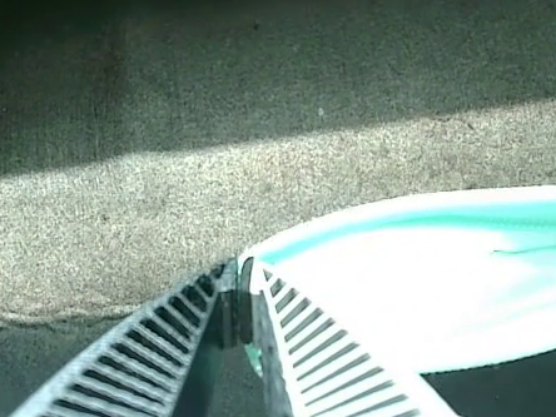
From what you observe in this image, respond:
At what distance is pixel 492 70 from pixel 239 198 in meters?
0.154

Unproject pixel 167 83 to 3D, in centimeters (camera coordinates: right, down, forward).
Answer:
(-6.4, -7.2, 32.6)

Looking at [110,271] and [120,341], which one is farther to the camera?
[110,271]

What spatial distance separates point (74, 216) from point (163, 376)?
0.250 meters

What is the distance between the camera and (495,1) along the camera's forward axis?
306 mm

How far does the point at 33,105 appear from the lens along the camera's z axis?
33.3 cm

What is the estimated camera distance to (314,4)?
0.318m

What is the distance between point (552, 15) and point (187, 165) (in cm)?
21.6

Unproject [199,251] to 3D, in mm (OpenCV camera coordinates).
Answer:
(-43, 23, 316)

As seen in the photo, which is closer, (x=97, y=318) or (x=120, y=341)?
(x=120, y=341)

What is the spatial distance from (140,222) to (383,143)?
0.142 meters

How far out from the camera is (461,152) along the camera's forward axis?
12.13 inches

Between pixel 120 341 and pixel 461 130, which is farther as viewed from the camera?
pixel 461 130

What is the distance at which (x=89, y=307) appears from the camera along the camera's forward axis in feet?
1.045

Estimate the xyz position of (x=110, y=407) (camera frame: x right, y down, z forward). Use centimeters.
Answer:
(-2.5, 3.0, 8.8)

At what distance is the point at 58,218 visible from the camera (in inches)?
12.86

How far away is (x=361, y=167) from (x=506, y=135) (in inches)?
3.11

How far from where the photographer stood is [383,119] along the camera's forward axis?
313mm

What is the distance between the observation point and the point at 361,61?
1.030ft

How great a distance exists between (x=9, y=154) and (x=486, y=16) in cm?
28.1

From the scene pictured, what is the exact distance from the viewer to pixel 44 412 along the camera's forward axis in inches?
3.34
